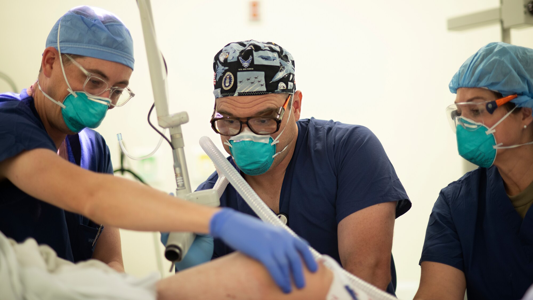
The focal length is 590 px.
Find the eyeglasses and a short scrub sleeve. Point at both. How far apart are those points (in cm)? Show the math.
Eyeglasses: pixel (250, 122), depth: about 124.4 cm
Short scrub sleeve: pixel (364, 174), depth: about 122.9 cm
Difference in the image plane: about 26.4 cm
Depth difference = 124.4 - 122.9 = 1.5 cm
Total distance = sqrt(difference in the image plane^2 + depth difference^2) = sqrt(26.4^2 + 1.5^2) = 26.4 cm
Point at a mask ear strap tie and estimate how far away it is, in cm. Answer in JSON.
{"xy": [61, 62], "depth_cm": 123.1}
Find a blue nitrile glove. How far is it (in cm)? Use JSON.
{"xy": [264, 245], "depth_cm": 85.9}
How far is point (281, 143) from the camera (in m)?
1.28
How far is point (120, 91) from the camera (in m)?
1.30
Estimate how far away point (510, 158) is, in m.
1.22
